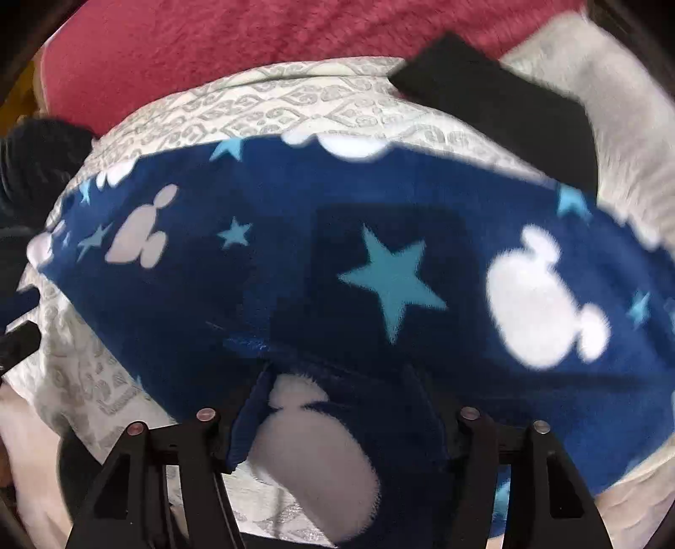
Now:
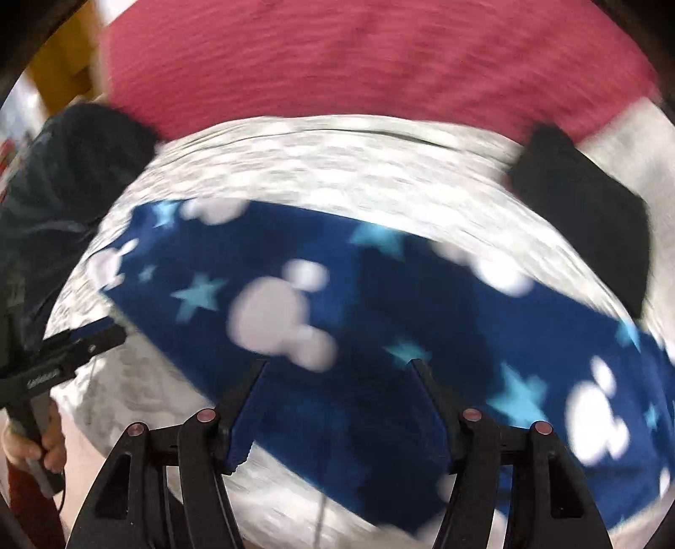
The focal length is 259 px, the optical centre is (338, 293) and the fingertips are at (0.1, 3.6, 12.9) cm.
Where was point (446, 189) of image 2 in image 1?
[327, 105]
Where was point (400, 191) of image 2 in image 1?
[279, 118]
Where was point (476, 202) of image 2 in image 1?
[357, 108]
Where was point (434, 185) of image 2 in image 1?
[314, 105]
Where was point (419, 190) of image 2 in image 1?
[298, 113]
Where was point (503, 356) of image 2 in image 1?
[361, 222]
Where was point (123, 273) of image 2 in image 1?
[52, 248]
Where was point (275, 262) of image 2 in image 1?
[151, 195]
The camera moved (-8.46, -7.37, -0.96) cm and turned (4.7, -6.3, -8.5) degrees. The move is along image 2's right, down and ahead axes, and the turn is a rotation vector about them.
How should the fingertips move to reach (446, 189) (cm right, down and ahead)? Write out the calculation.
In image 1: (327, 105)
Lens distortion: too large to triangulate
Estimated depth ≈ 26.8 cm
Right of the camera ≈ 12.8 cm
Down from the camera ≈ -12.3 cm
From the fingertips = (right, down, depth) - fingertips = (12.8, -12.3, 26.8) - (0.1, 3.6, 12.9) = (12.7, -15.9, 13.9) cm
Between the fingers? no
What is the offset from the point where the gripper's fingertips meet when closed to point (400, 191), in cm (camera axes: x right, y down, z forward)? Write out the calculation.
In image 1: (279, 118)
Lens distortion: too large to triangulate
Estimated depth ≈ 27.7 cm
Right of the camera ≈ 7.1 cm
Down from the camera ≈ -11.9 cm
From the fingertips = (right, down, depth) - fingertips = (7.1, -11.9, 27.7) - (0.1, 3.6, 12.9) = (7.0, -15.5, 14.8) cm
Between the fingers? no
